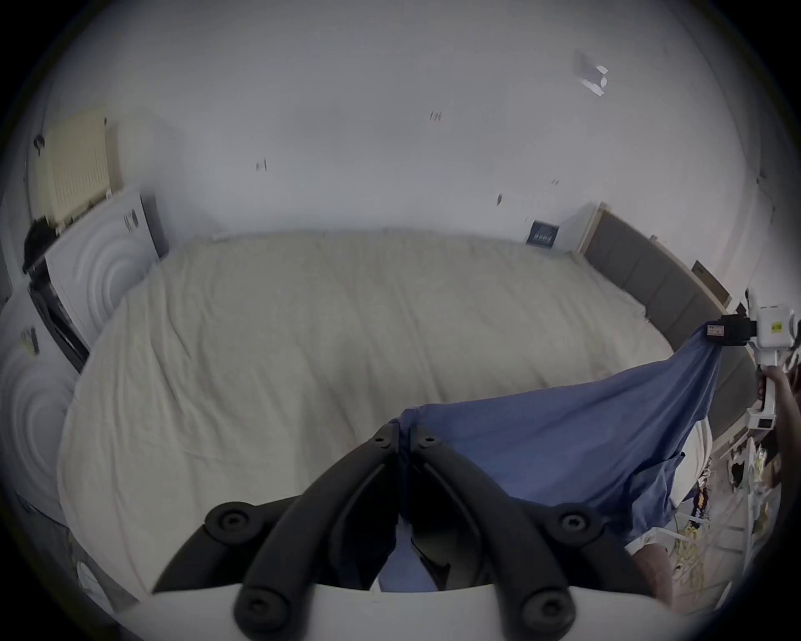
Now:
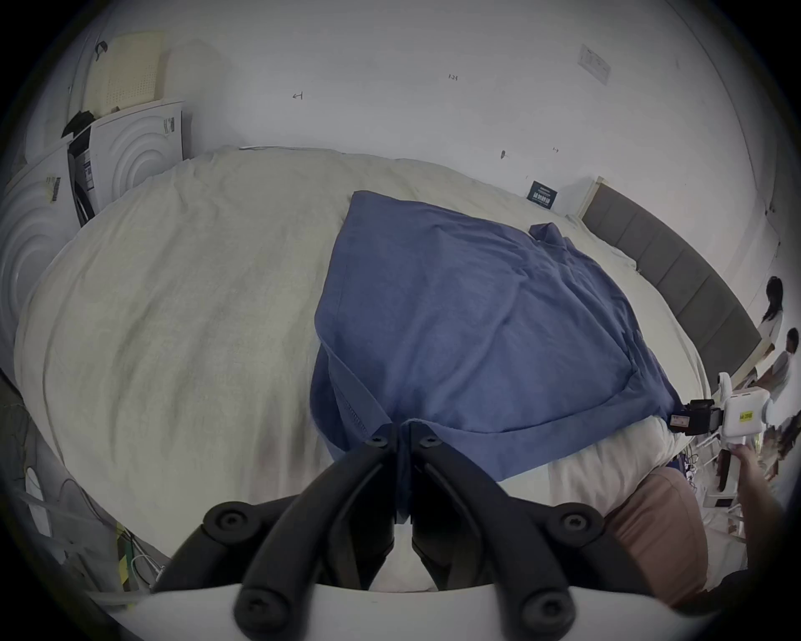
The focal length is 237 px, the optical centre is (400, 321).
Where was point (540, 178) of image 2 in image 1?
[541, 216]
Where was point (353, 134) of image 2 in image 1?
[330, 205]
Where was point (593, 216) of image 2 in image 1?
[597, 252]
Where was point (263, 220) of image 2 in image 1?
[270, 453]
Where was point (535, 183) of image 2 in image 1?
[535, 223]
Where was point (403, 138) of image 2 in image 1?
[387, 202]
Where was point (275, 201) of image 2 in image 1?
[269, 405]
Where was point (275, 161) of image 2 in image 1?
[251, 281]
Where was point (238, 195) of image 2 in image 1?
[225, 388]
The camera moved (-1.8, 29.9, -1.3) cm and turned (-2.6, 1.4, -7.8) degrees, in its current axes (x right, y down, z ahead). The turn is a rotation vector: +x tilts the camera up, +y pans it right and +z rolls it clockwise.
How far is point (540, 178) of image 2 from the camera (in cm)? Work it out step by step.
In image 1: (541, 216)
Lens distortion: too large to triangulate
Estimated depth: about 96.4 cm
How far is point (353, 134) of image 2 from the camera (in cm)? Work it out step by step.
In image 1: (330, 205)
Lens distortion: too large to triangulate
Estimated depth: about 82.8 cm
